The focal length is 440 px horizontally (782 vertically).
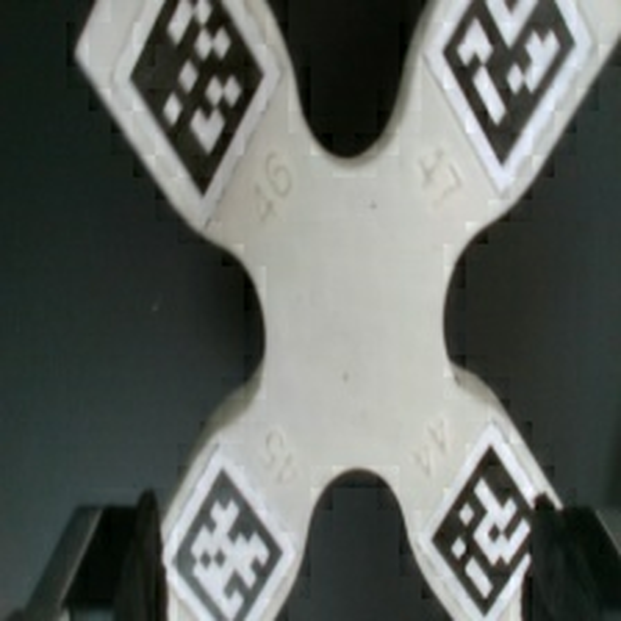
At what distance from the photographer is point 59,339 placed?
140mm

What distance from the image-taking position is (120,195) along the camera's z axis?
13.2 centimetres

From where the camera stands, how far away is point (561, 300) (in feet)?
0.46

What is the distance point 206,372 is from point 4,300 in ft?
0.21

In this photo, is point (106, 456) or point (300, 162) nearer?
point (300, 162)

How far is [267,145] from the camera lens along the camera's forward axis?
0.301 feet

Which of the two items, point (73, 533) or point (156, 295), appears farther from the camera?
point (156, 295)

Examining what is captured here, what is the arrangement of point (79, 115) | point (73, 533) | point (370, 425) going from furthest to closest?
point (79, 115) > point (370, 425) > point (73, 533)

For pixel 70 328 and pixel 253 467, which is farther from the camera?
pixel 70 328

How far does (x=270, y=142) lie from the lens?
0.301 ft

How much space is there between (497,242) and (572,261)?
0.02 metres

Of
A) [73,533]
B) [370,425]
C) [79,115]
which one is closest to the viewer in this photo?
[73,533]

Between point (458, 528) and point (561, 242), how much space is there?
6.6cm

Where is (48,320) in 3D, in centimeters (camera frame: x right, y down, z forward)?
(-8.4, 0.3, 13.9)

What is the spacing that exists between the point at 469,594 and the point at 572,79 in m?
0.07

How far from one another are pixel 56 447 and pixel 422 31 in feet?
0.44

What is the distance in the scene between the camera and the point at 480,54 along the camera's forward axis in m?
0.09

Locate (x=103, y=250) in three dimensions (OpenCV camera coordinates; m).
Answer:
(-0.065, -0.009, 0.135)

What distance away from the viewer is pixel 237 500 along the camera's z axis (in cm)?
10.5

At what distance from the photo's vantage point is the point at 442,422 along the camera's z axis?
103mm

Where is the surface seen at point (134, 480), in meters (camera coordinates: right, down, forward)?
(-0.061, 0.033, 0.148)

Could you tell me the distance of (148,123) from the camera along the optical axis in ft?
0.29
